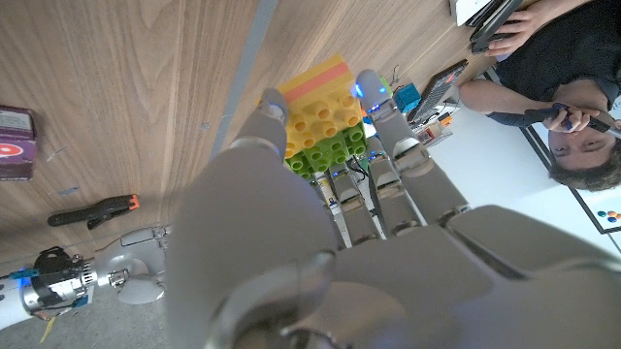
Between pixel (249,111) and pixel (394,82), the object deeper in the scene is pixel (394,82).
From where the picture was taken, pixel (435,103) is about 914 millimeters away.
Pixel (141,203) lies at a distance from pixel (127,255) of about 115 millimeters.
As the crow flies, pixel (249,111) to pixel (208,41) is 133 millimeters.
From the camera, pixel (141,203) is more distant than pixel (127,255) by 73 millimeters.
